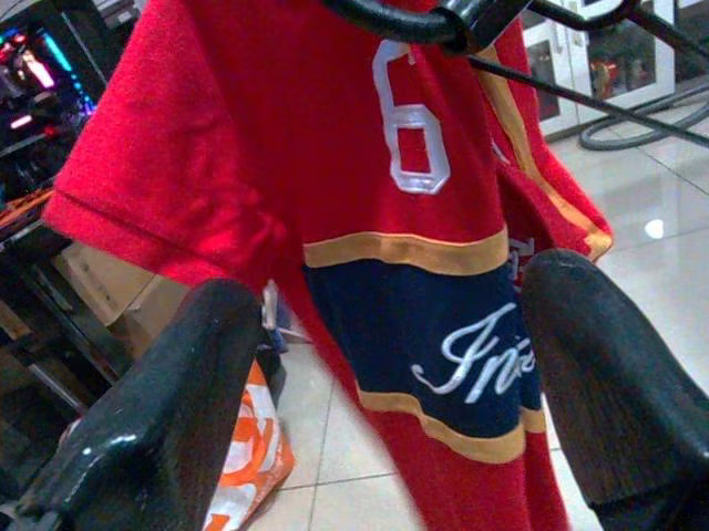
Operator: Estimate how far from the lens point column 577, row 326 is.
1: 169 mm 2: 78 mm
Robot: 2
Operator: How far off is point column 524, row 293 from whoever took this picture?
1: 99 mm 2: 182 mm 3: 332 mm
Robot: 1
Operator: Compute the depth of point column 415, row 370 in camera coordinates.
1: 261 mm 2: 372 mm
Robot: 1
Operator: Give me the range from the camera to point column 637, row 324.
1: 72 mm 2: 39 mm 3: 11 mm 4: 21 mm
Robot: 1
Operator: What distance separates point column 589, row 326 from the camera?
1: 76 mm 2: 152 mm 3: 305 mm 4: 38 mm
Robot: 1
